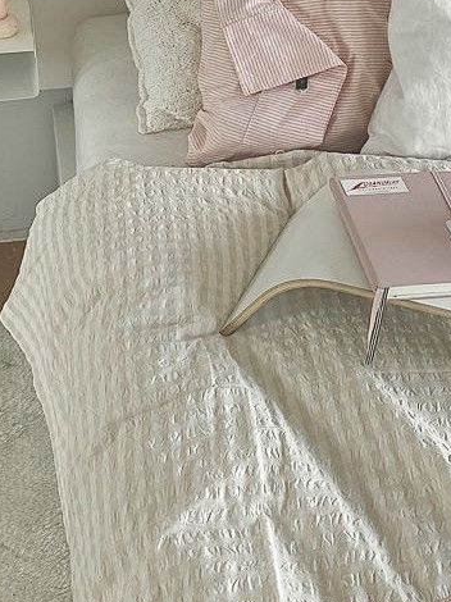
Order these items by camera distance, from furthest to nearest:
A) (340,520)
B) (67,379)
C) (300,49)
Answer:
(300,49), (67,379), (340,520)

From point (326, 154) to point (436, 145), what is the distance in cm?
16

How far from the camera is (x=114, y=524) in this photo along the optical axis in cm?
115

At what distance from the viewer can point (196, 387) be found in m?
1.23

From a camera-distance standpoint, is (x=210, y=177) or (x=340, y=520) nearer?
(x=340, y=520)

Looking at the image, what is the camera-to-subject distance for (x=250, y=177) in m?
1.55

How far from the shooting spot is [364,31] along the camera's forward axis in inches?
65.6

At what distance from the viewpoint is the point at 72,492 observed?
49.8 inches

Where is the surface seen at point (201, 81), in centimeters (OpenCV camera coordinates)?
(-4, -33, 169)

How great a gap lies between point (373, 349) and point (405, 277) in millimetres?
89

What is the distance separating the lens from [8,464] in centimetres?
188

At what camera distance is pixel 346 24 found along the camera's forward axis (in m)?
1.66

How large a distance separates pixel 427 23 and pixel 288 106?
0.23 m

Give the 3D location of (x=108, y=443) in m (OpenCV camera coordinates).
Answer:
(-0.12, 0.15, 1.22)

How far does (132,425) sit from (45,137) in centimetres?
114

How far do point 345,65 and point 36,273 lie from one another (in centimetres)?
54

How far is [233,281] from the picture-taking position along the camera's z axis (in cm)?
138

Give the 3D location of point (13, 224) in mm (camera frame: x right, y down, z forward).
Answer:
(-427, -155, 2330)

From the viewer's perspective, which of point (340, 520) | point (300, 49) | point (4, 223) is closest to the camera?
point (340, 520)

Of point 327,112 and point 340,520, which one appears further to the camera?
point 327,112

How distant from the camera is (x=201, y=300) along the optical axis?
1353 mm

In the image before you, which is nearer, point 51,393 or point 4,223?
point 51,393

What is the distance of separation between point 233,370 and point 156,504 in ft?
0.62
